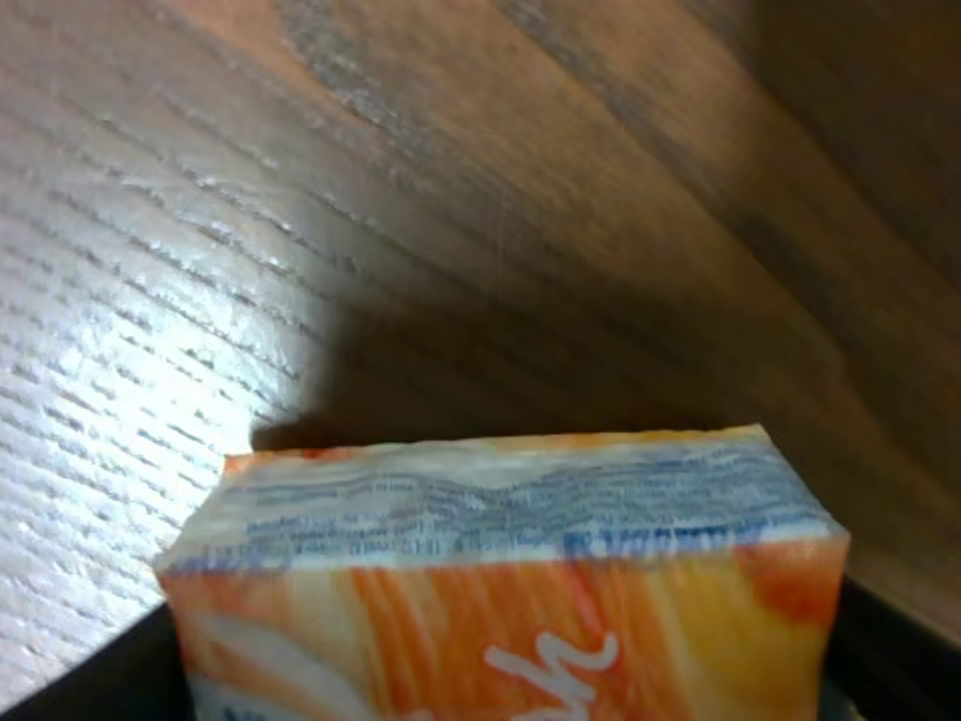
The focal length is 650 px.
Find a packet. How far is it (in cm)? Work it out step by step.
Pixel: (547, 577)
Endpoints: (157, 573), (841, 573)
Size in the image = 841 - 157 = 684 px
Real size ~ 7.0 cm
Distance from the camera = focal length * real size / size in the image = 650 * 7.0 / 684 = 6.7 cm
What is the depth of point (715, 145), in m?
0.08
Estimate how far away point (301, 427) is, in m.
0.09
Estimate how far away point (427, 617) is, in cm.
6.7
